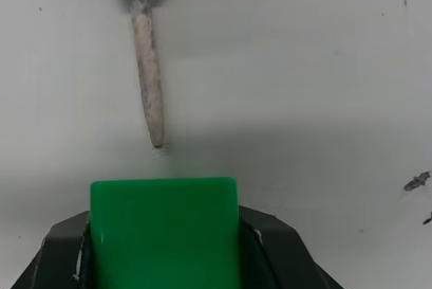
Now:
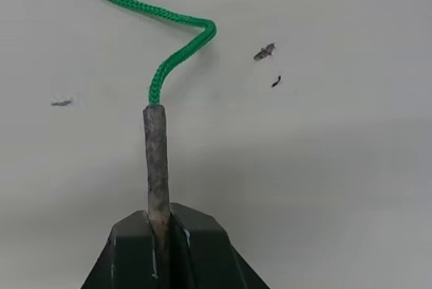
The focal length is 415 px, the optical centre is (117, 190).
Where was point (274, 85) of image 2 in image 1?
[426, 222]
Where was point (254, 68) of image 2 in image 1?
[402, 198]
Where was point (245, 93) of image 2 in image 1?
[389, 228]
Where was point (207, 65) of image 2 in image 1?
[347, 191]
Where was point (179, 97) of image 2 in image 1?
[311, 228]
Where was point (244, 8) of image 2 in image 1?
[395, 125]
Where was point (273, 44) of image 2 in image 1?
[427, 173]
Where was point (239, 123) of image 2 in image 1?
[379, 263]
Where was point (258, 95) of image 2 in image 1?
[404, 231]
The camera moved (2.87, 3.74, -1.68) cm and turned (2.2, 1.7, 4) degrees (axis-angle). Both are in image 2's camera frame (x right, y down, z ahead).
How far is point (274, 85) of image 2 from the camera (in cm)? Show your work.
Same point in image 1: (426, 222)
Lens distortion: too large to triangulate
Estimated depth ≈ 12.2 cm
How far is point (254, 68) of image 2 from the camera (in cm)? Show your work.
Same point in image 1: (402, 198)
Lens distortion: too large to triangulate
Estimated depth ≈ 12.3 cm
